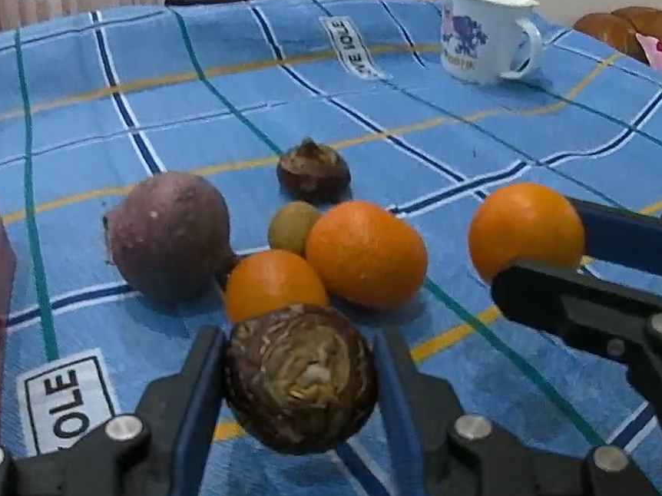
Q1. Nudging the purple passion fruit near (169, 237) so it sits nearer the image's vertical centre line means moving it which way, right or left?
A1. right

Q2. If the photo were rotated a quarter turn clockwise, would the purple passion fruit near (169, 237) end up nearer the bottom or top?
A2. top

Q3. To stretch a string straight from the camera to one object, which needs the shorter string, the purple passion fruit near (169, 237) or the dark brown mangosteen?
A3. the dark brown mangosteen

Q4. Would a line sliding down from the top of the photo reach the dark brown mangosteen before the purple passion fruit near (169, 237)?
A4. no

